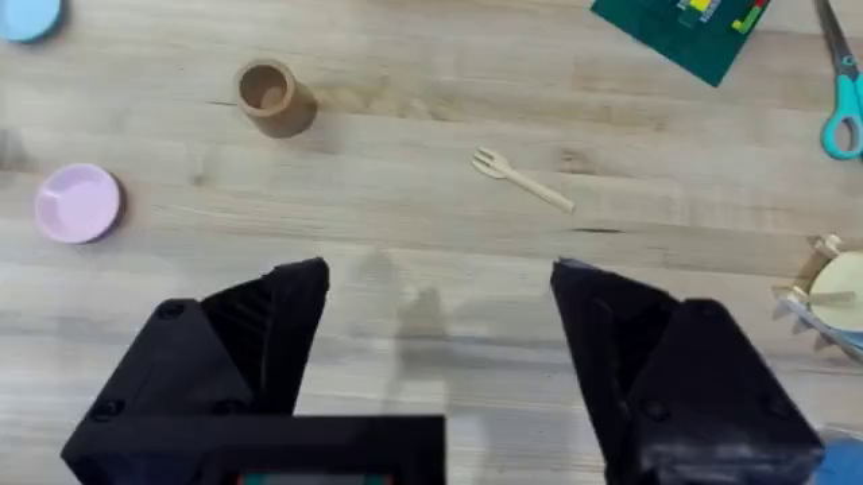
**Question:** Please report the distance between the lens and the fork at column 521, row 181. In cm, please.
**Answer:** About 50.0 cm.

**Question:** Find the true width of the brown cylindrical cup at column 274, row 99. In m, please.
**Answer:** About 0.055 m.

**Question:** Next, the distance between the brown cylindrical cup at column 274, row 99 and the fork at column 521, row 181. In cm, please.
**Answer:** About 25.8 cm.

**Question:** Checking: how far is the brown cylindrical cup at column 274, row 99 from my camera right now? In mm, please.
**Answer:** About 486 mm.

